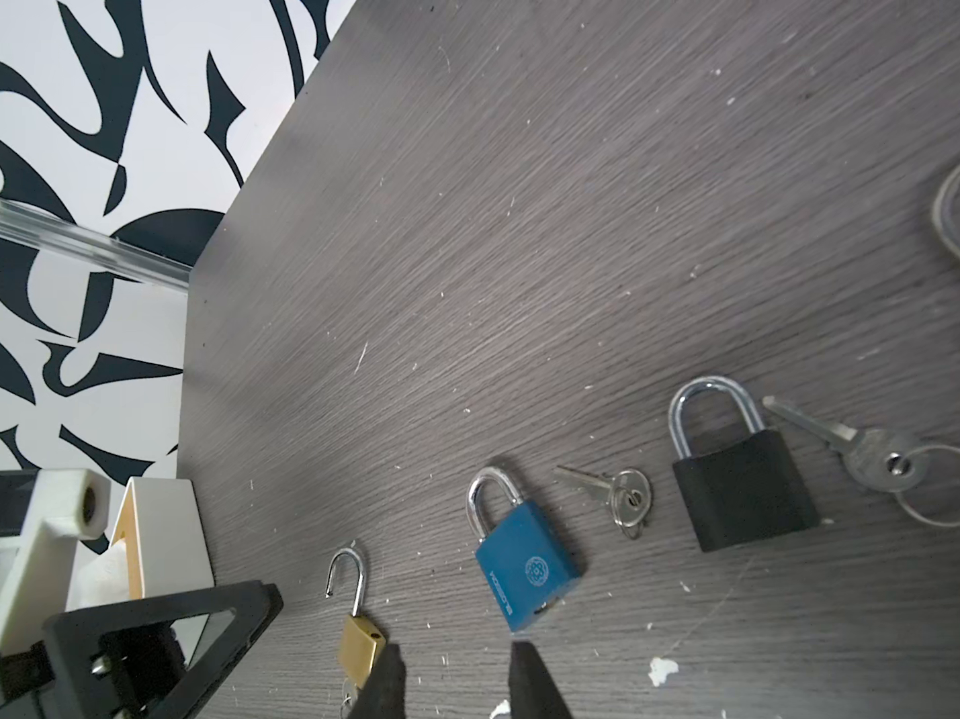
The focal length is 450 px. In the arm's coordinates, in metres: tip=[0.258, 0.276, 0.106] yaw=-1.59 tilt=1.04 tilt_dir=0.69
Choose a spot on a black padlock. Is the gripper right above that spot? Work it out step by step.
Black padlock: pixel (744, 489)
Spot straight below the gripper: (454, 665)
Error right in the image: about 0.035 m
Error up in the image: about 0.036 m
Image right, in the arm's axes = (cos(yaw), sin(yaw)) = (cos(-1.59), sin(-1.59)) = (-0.019, -1.000)
Image up, in the arm's axes = (-sin(yaw), cos(yaw)) = (1.000, -0.019)
Move = error right * image right + error up * image up = 0.035 * (-0.019, -1.000) + 0.036 * (1.000, -0.019) = (0.035, -0.036) m
Target = tip + move = (0.258, 0.276) + (0.035, -0.036) = (0.293, 0.240) m
Length of the move = sqrt(0.035^2 + (-0.036)^2) = 0.050 m
Lined up (within 0.02 m)? 0.050 >= 0.02, so no
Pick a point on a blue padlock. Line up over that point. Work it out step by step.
Blue padlock: pixel (530, 576)
Spot straight below the gripper: (454, 665)
Error right in the image: about -0.041 m, ignoring height (the point only appears right of the landing spot because of the viewpoint)
Error up in the image: about 0.008 m
Image right, in the arm's axes = (cos(yaw), sin(yaw)) = (cos(-1.59), sin(-1.59)) = (-0.019, -1.000)
Image up, in the arm's axes = (-sin(yaw), cos(yaw)) = (1.000, -0.019)
Move = error right * image right + error up * image up = -0.041 * (-0.019, -1.000) + 0.008 * (1.000, -0.019) = (0.009, 0.041) m
Target = tip + move = (0.258, 0.276) + (0.009, 0.041) = (0.267, 0.317) m
Length of the move = sqrt(0.009^2 + 0.041^2) = 0.042 m
Lined up already (within 0.02 m)? 0.042 >= 0.02, so no
